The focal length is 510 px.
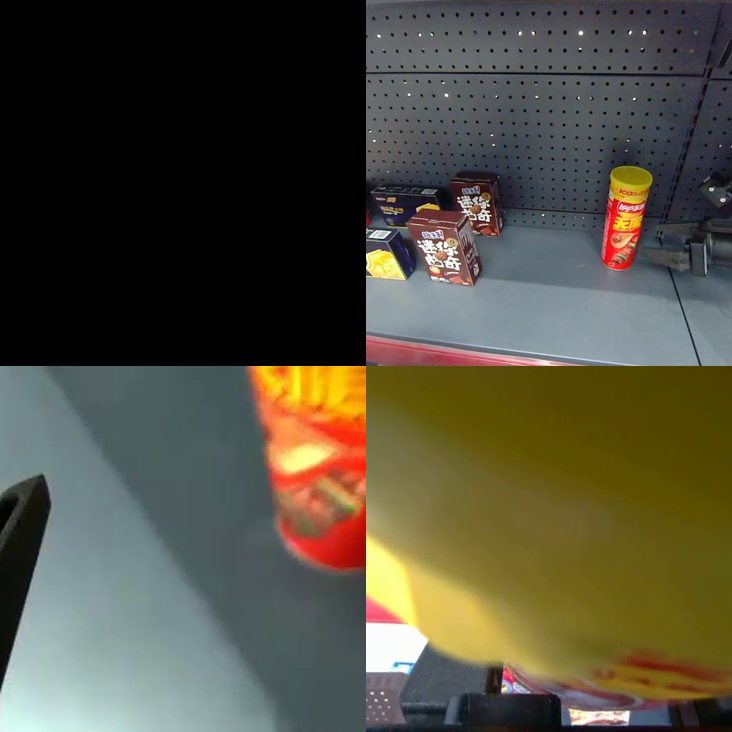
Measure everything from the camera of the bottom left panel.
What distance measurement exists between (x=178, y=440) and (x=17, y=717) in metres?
0.17

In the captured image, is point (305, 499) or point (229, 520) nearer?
point (305, 499)

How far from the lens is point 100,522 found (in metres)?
0.29

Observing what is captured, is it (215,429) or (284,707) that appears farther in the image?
(215,429)

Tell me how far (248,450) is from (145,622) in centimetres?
11.4

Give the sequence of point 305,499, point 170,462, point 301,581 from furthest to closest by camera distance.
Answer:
point 170,462, point 301,581, point 305,499

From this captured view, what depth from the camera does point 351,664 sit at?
231 mm

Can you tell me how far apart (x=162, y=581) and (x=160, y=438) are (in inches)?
3.67

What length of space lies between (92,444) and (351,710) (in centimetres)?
21.1

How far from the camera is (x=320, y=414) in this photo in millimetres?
152

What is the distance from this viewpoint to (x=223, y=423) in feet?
1.00

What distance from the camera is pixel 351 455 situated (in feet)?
0.54

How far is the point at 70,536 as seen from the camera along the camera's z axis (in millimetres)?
294

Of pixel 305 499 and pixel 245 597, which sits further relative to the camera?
pixel 245 597

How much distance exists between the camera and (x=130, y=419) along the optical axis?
1.053ft

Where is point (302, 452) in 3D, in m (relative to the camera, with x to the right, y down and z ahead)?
(0.042, -0.034, 0.175)

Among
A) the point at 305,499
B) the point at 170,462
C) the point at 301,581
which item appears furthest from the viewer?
the point at 170,462

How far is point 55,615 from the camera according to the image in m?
0.28

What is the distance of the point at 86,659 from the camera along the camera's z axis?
0.861 feet

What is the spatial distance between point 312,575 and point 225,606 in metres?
0.05

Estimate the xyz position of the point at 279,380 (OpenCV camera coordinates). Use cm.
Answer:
(3.0, -5.1, 15.0)

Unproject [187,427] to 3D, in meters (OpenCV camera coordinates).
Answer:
(0.003, -0.075, 0.309)
